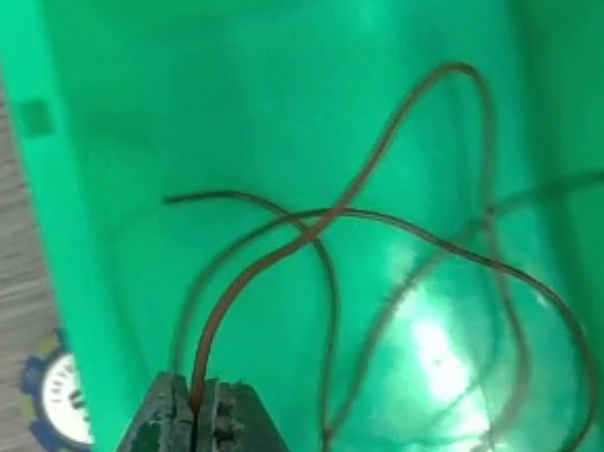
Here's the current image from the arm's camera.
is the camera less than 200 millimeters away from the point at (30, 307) no
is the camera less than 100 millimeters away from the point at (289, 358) no
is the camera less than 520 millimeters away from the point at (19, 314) yes
